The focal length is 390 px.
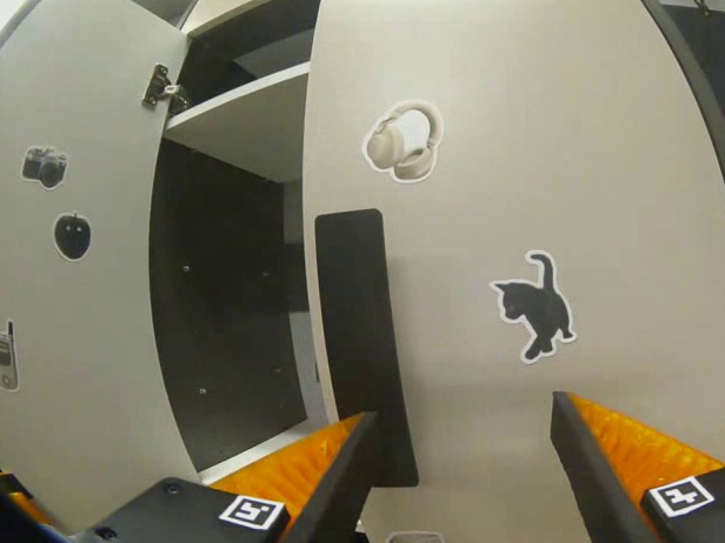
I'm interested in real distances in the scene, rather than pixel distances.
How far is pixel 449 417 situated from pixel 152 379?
1.137 feet

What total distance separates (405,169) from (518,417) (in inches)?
6.29

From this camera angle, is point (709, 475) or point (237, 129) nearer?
point (709, 475)

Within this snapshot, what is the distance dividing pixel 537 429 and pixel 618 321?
0.08 metres

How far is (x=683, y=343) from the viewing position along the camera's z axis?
5.48 inches

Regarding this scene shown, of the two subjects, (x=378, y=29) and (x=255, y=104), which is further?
(x=255, y=104)

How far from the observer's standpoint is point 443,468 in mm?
176

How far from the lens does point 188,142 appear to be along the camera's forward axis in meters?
0.43

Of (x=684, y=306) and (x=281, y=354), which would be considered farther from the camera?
(x=281, y=354)

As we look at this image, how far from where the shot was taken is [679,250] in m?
0.14

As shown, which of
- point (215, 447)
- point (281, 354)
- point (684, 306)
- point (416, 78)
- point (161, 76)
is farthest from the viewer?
point (281, 354)

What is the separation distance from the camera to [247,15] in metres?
0.36

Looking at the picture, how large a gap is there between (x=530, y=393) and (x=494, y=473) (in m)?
0.06

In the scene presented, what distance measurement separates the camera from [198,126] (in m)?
0.39

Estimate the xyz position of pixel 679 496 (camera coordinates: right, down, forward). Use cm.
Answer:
(6.8, 6.5, 4.9)

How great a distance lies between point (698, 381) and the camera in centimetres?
13.4

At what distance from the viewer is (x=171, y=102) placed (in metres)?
0.38

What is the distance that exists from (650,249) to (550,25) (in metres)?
0.18

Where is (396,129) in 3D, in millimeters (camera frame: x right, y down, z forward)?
(16, -90, 198)

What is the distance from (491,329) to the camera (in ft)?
0.57

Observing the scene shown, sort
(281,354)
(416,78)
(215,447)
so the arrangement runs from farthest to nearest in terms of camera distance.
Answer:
(281,354) → (215,447) → (416,78)

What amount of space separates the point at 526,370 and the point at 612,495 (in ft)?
0.34

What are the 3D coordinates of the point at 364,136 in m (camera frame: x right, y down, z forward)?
(-0.002, -0.087, 0.204)
